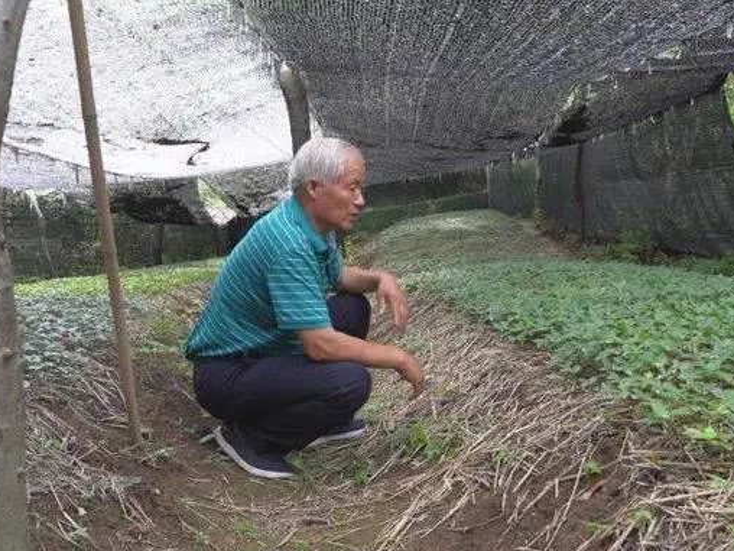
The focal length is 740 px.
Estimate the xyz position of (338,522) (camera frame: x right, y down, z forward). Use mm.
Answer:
(-85, 753, 2267)

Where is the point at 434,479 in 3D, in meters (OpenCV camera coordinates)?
(0.21, 0.63, 2.29)

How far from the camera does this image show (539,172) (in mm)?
10421

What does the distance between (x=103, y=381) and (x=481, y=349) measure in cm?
152

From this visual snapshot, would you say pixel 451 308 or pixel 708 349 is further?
pixel 451 308

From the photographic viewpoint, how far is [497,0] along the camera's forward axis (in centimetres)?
333

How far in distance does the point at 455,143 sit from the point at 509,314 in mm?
4123

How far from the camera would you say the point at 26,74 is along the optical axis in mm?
5017

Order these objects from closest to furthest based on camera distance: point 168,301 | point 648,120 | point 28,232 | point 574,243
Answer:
1. point 168,301
2. point 648,120
3. point 574,243
4. point 28,232

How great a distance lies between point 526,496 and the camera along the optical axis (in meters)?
1.92

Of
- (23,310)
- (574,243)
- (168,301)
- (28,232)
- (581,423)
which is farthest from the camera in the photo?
(28,232)

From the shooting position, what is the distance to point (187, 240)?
12435 millimetres

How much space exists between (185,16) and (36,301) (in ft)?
6.36

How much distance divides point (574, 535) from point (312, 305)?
1049mm

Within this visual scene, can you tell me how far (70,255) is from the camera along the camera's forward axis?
1238cm

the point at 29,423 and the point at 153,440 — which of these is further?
the point at 153,440

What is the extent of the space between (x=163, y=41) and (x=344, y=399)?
3354 mm

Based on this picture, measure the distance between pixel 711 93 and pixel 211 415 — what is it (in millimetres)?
4669

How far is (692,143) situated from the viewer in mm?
5886

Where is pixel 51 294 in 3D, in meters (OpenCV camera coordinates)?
(-1.99, 0.12, 4.81)

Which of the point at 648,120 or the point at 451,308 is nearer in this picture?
the point at 451,308

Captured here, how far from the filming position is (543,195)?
33.4 feet

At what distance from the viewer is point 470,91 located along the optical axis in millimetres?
5140
